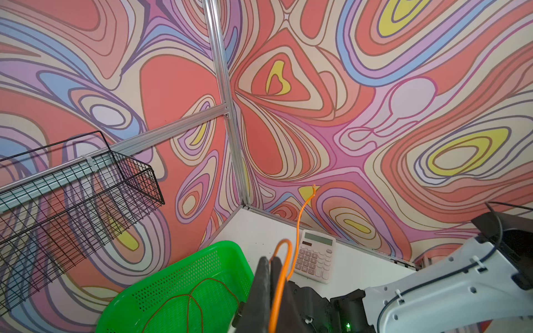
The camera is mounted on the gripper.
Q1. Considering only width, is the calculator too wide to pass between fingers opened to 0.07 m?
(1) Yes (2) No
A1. 1

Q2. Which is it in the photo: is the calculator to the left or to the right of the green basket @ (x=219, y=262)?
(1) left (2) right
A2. 2

